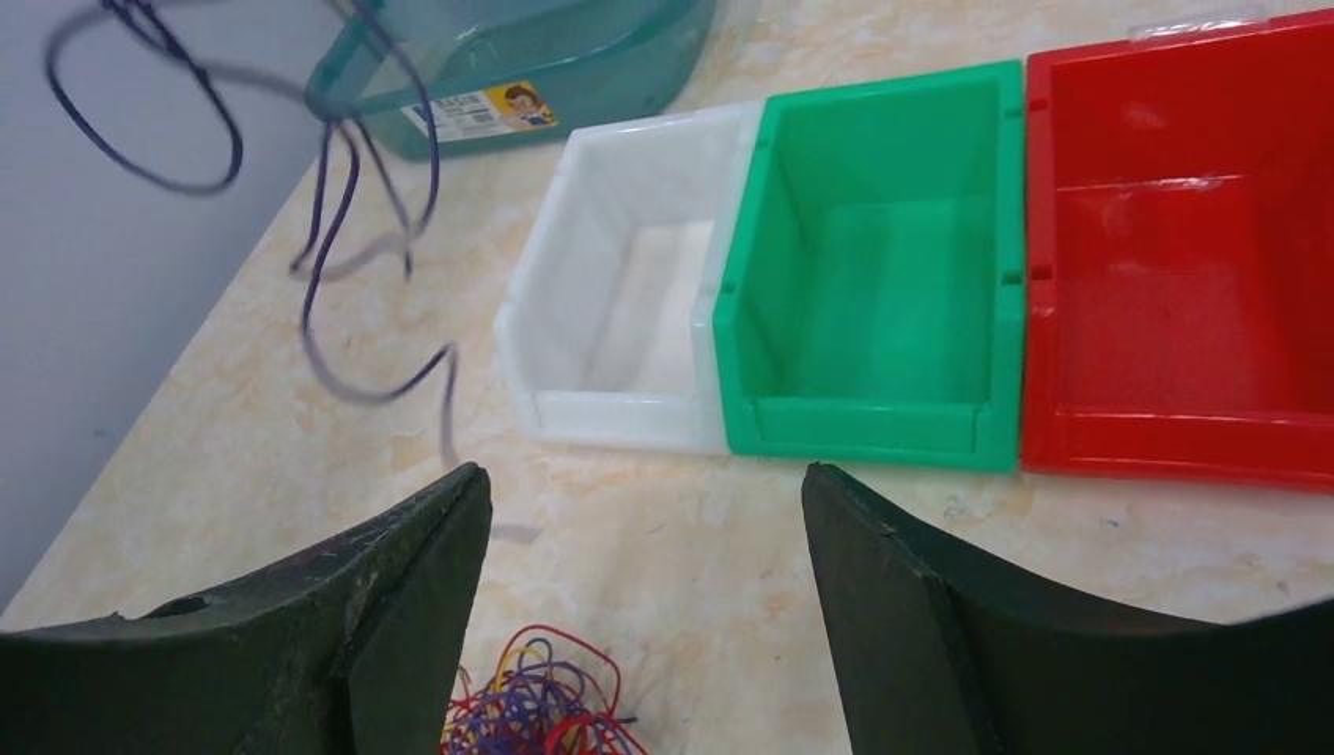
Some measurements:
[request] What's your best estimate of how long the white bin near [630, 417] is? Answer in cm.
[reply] 18.4
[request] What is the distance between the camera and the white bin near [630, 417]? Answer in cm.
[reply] 33.6
